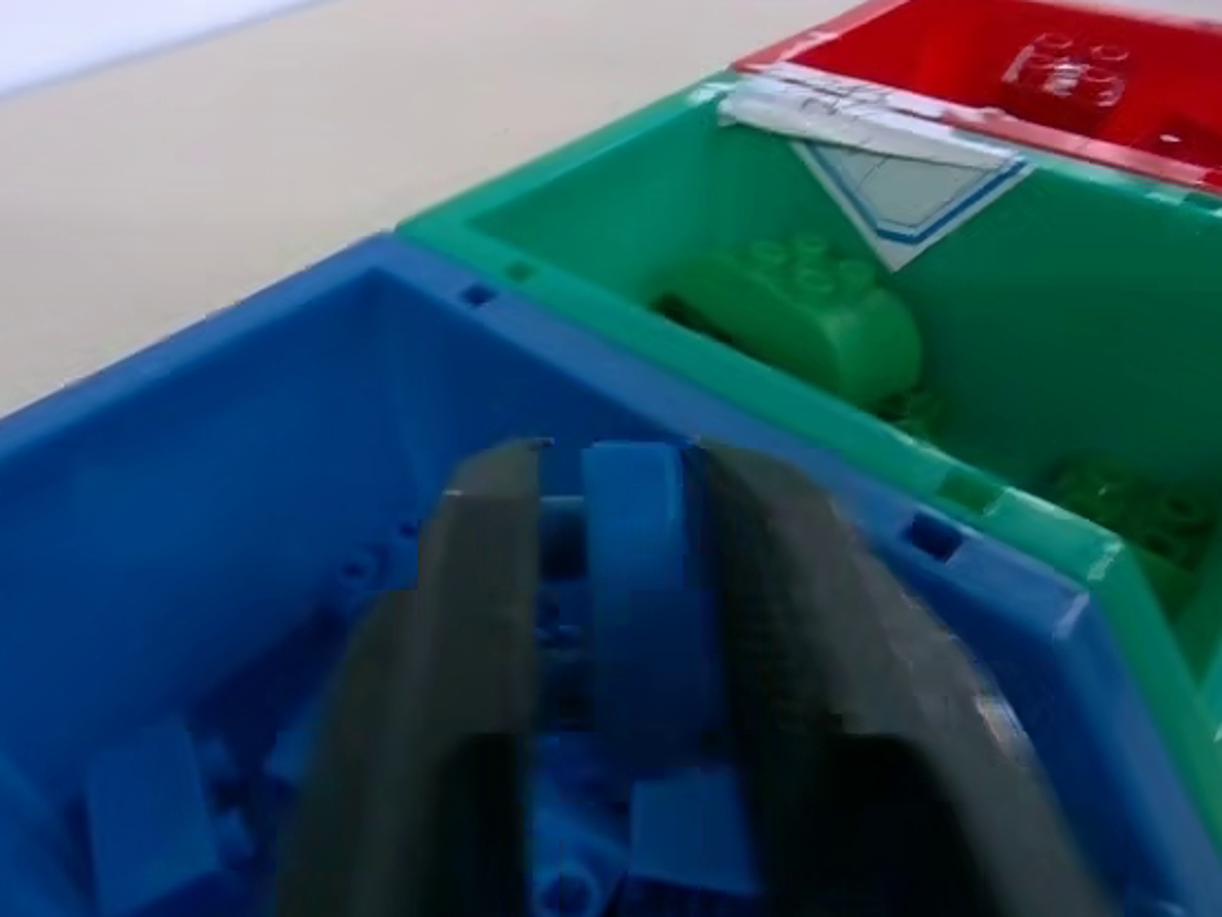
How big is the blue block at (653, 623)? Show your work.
Real span ≈ 3.1 cm
Opposite edges: (644, 443), (661, 765)
Span in the image = √((661 − 644)² + (765 − 443)²) = 322 px
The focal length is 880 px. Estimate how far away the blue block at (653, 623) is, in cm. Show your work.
Distance = focal length × real span / span in the image = 880 × 3.1 / 322 = 8.5 cm
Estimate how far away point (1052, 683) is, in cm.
10.7
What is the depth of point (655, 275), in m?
0.26
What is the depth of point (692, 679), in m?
0.08
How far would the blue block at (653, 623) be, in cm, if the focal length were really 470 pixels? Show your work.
Distance = focal length × real span / span in the image = 470 × 3.1 / 322 = 4.5 cm
